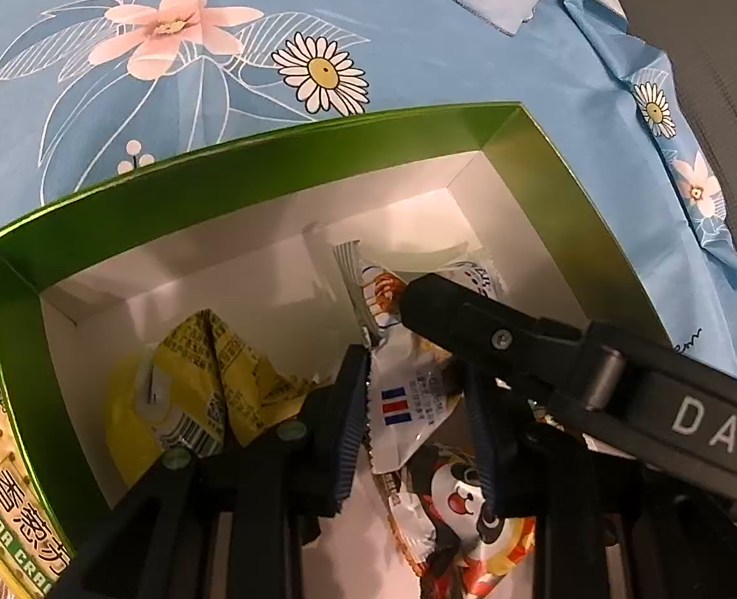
From the viewpoint of this photo, the spot at pixel 114,105 is 14.3 cm away.
The spot at pixel 584,221 lies at roughly 14.3 cm from the camera.
Judging by eye, the spot at pixel 161,212 is 10.0 cm from the camera.
The spot at pixel 161,212 lies at a distance from the spot at pixel 708,330 of about 37.3 cm.
